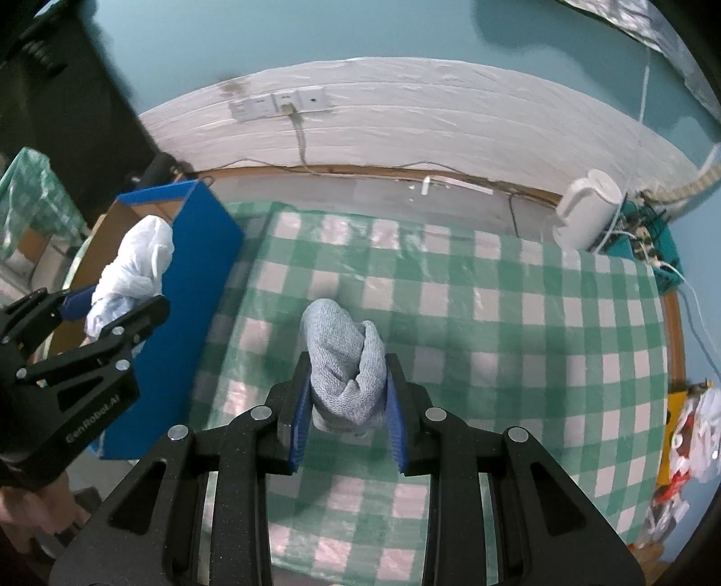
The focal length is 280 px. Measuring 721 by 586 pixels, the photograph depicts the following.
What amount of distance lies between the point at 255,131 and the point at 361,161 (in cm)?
38.5

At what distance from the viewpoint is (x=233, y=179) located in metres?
1.014

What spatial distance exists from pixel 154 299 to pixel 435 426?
163 mm

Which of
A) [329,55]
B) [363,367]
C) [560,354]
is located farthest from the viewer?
[329,55]

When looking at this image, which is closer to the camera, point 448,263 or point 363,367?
point 363,367

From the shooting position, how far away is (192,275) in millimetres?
267

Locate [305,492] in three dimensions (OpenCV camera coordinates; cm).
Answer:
(-4.2, 19.6, 21.8)

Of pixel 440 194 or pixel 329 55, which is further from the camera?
pixel 440 194

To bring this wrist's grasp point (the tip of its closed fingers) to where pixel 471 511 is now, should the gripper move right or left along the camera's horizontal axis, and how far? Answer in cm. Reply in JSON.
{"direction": "right", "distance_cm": 2.4}

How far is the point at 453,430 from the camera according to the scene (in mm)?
67

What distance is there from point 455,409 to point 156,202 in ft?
1.485

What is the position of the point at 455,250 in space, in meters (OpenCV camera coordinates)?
(0.121, -0.046, 0.296)

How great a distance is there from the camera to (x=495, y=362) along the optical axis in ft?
0.837

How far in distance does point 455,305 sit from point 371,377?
0.211 m

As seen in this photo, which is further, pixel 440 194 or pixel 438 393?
pixel 440 194

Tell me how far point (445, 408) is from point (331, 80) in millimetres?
785

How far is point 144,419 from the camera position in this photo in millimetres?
203

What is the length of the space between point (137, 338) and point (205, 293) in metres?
0.180

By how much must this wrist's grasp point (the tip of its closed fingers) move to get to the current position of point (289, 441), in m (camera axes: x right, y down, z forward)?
(-0.017, 0.005, -0.061)

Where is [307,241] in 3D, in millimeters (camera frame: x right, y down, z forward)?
(-49, -60, 326)

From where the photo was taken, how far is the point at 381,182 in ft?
2.840

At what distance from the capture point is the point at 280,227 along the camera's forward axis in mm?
333

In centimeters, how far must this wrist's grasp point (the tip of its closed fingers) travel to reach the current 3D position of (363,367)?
2.6

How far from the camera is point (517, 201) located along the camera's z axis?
0.756m

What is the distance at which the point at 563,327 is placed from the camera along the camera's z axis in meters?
0.250

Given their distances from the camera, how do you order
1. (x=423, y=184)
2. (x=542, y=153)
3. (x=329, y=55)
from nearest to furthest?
(x=329, y=55) → (x=542, y=153) → (x=423, y=184)

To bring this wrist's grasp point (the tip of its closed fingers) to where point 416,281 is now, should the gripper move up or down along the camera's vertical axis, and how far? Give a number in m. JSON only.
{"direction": "up", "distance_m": 0.048}
